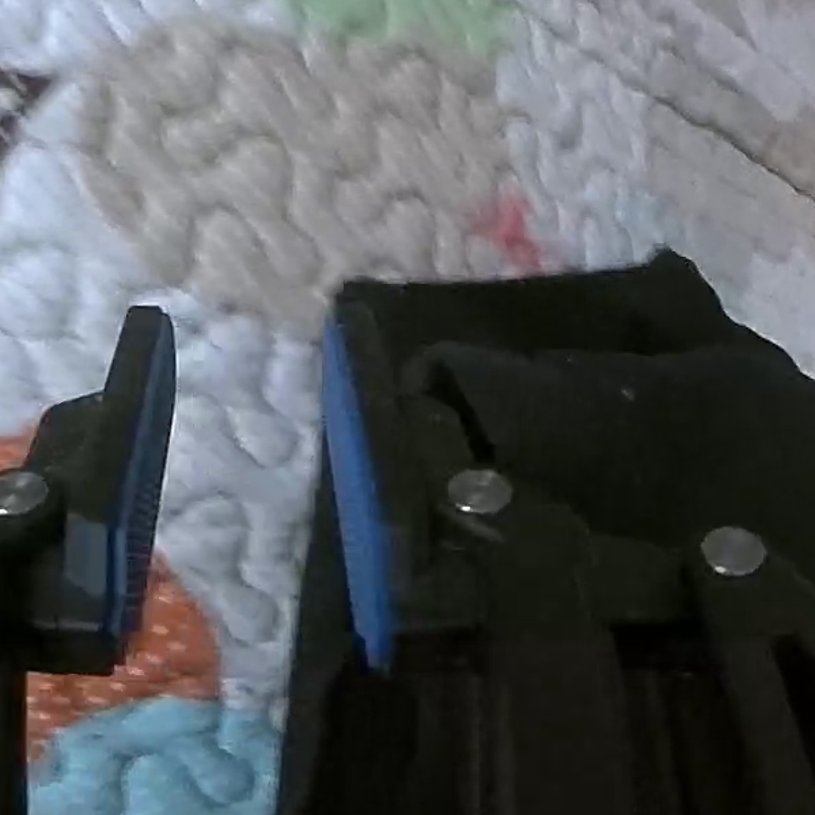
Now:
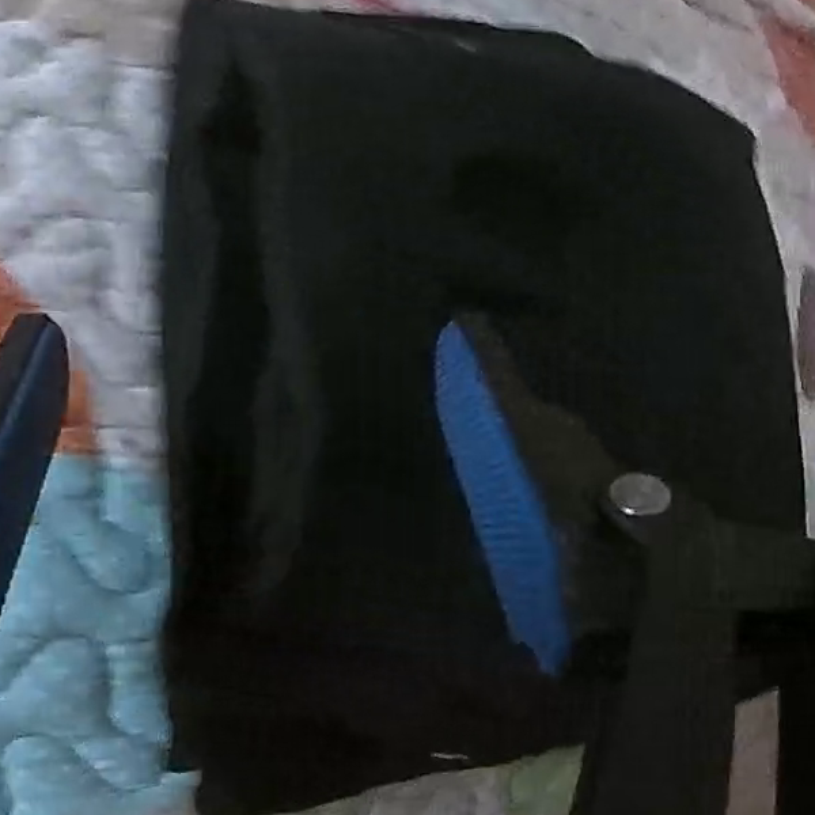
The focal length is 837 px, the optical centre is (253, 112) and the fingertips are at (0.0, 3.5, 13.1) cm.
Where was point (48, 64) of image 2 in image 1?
[205, 341]
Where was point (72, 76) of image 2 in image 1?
[228, 356]
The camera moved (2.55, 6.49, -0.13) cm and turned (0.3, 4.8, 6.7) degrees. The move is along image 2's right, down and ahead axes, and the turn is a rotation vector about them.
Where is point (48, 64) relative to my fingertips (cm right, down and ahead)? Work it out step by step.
Match in image 1: (205, 341)
Lens distortion: small
With the camera's turn undone = (205, 341) rotated by (-0.3, -4.8, -6.7) degrees = (162, 356)
Disparity in y = 356 − 64 = 292 px
Pixels from centre = 356 − 112 = 244 px
Depth = (focal length × move down − pixels from centre × move ahead) / disparity = (837 × 6.49 − 244 × (-0.13)) / 292 = (5432.13 − (-31.72)) / 292 = 5463.85 / 292 = 18.7 cm
Right of the camera = (x − centre x) × depth / focal length = (48 − 253) × 18.7 / 837 = -4.6 cm
Down from the camera = (y − centre y) × depth / focal length = (64 − 112) × 18.7 / 837 = -1.1 cm
From the fingertips = (right, down, depth) − fingertips = (-4.6, -1.1, 18.7) − (0.0, 3.5, 13.1) = (-4.6, -4.6, 5.6) cm
Would closing now pinch that exact spot? no
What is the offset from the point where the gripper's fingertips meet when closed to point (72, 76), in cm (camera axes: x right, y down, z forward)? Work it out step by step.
Match in image 1: (228, 356)
Lens distortion: small
With the camera's turn undone = (228, 356) rotated by (-0.3, -4.8, -6.7) degrees = (187, 367)
Disparity in y = 367 − 76 = 291 px
Pixels from centre = 367 − 112 = 255 px
Depth = (focal length × move down − pixels from centre × move ahead) / disparity = (837 × 6.49 − 255 × (-0.13)) / 291 = (5432.13 − (-33.15)) / 291 = 5465.28 / 291 = 18.8 cm
Right of the camera = (x − centre x) × depth / focal length = (72 − 253) × 18.8 / 837 = -4.1 cm
Down from the camera = (y − centre y) × depth / focal length = (76 − 112) × 18.8 / 837 = -0.8 cm
From the fingertips = (right, down, depth) − fingertips = (-4.1, -0.8, 18.8) − (0.0, 3.5, 13.1) = (-4.1, -4.3, 5.7) cm
Would closing now pinch that exact spot? no
